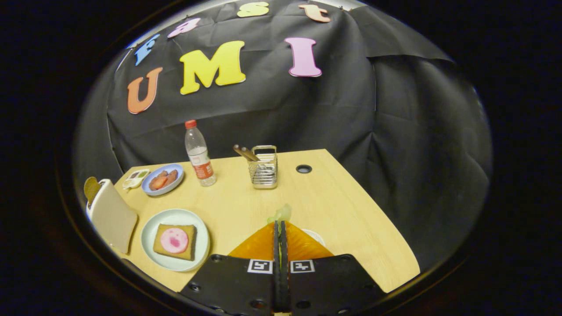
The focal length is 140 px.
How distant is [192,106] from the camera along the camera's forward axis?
573 millimetres

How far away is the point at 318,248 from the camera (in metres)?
0.086

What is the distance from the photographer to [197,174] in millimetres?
392

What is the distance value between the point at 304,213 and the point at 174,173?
52.3 centimetres

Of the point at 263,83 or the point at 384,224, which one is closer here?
the point at 384,224

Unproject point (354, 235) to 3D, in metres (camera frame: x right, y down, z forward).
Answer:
(0.149, 0.186, 0.236)

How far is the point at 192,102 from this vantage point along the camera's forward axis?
562 mm

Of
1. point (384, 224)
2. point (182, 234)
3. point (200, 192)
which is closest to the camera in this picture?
point (182, 234)

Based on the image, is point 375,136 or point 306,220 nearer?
point 306,220

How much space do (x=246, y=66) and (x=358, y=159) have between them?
3.028 ft

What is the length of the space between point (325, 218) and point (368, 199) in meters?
0.159

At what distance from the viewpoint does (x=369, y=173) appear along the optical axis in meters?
0.828

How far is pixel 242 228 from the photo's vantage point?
10.75 inches

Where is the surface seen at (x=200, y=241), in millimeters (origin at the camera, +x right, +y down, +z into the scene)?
(-175, 193, 205)

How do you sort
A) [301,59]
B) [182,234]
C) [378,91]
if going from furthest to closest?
[378,91] → [301,59] → [182,234]

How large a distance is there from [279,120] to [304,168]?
34.5 centimetres

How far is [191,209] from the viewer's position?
0.309m

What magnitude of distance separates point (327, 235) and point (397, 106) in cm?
76.5

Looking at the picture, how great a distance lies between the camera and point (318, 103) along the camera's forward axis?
0.696m

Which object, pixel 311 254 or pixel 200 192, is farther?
pixel 200 192

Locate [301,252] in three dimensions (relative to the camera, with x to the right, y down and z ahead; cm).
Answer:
(1.2, 7.8, 8.2)

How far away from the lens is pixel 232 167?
1.802ft

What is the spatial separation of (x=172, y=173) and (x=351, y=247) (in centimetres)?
65.8
